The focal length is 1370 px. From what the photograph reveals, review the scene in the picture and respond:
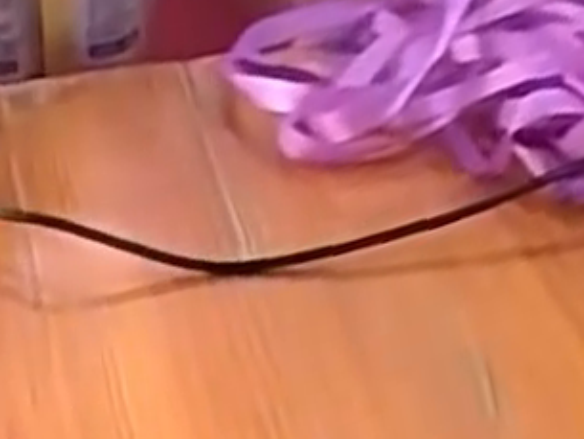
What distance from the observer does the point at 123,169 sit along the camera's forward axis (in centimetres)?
47.6

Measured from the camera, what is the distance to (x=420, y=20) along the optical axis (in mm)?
497

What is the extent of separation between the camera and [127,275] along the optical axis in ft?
1.338

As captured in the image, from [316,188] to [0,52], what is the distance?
15.8 centimetres

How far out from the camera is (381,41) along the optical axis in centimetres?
49.6

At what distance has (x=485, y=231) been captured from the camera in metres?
0.426

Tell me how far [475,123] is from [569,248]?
0.060 meters

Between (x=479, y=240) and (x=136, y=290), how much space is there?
10.6cm

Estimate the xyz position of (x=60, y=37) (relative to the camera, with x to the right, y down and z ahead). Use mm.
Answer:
(-94, -74, 548)

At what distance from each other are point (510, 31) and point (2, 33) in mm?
202

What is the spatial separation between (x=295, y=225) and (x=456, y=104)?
6.8cm

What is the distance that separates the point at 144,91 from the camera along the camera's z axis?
1.581 feet

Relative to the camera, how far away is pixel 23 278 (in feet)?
1.337

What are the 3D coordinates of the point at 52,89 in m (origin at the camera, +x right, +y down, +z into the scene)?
(-0.087, -0.047, 0.493)

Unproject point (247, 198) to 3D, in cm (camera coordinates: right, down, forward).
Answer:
(-1.5, -0.7, 47.1)

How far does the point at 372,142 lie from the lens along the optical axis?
18.19 inches

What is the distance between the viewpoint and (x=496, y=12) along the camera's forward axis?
48.5 cm

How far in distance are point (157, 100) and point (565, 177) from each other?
0.465ft
